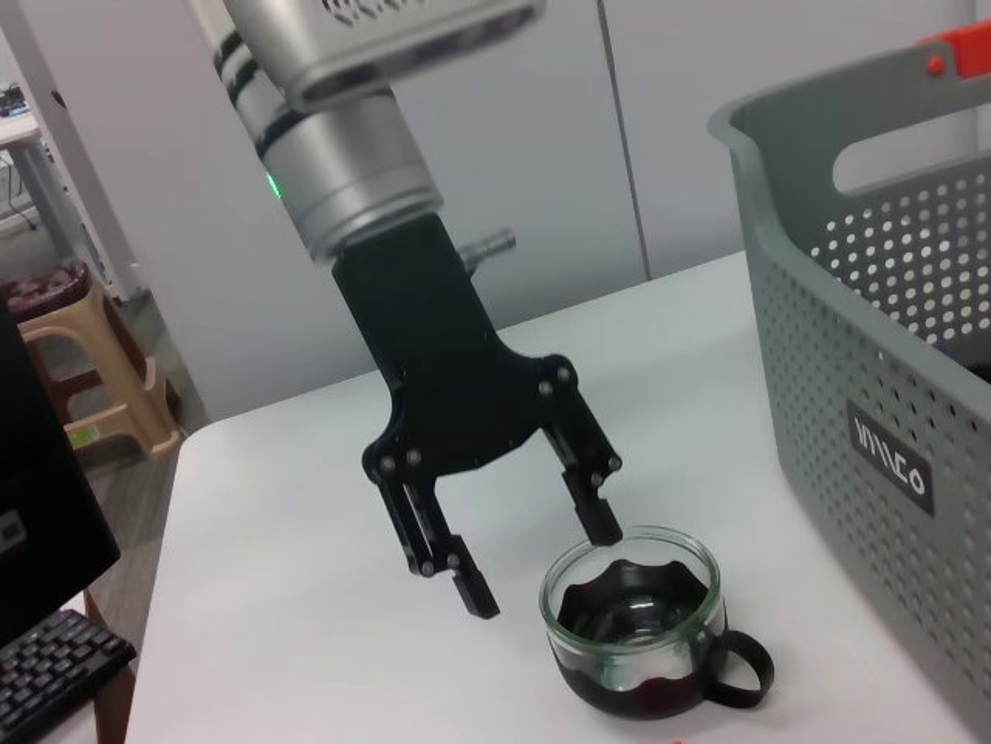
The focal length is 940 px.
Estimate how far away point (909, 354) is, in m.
0.284
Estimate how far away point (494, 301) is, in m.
0.771
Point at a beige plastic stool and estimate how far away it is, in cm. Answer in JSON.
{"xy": [64, 303], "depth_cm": 227.8}
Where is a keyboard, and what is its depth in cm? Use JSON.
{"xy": [53, 670], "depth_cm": 80.5}
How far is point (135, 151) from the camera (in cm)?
68.3
